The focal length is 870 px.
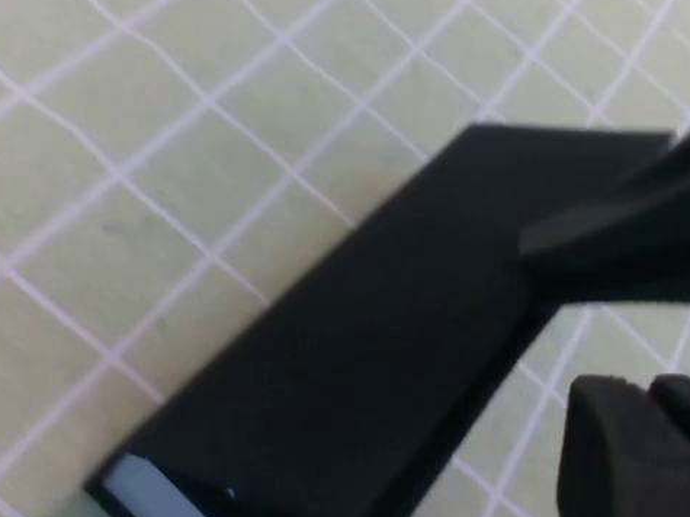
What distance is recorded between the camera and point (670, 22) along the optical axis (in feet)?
1.509

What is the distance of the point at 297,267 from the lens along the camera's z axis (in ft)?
0.934

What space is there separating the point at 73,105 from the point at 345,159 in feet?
0.316

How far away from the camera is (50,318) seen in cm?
23.9

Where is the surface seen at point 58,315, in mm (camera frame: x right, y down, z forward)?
(-79, 16, 241)

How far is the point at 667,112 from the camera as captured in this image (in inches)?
16.72

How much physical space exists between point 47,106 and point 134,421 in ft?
0.345

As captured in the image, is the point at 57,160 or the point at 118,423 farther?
the point at 57,160

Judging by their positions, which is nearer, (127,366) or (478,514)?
(127,366)

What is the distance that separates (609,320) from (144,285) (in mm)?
181

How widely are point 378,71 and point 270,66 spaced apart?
47mm

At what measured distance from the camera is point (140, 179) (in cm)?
27.4

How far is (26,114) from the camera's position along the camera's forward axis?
26.8 centimetres

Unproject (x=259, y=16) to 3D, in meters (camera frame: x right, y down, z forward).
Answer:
(-0.032, -0.092, 0.331)

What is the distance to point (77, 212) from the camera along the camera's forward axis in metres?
0.258

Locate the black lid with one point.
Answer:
(352,376)

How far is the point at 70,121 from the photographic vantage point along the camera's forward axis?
10.73 inches

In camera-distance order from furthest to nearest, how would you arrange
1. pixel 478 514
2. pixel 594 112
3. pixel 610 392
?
pixel 594 112 → pixel 478 514 → pixel 610 392
